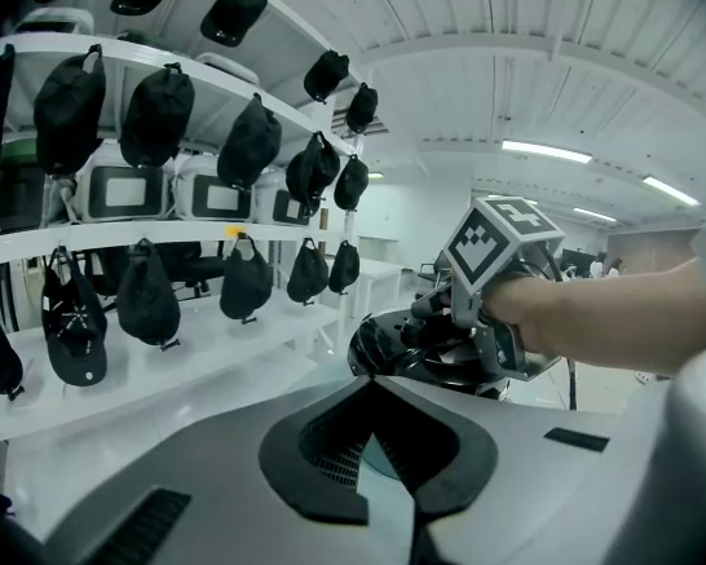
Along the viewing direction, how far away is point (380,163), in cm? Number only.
418.3
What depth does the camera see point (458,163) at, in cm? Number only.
331.4
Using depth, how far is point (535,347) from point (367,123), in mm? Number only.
1081
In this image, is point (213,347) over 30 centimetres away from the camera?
yes
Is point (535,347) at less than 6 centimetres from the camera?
no
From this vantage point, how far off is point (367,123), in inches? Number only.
31.5
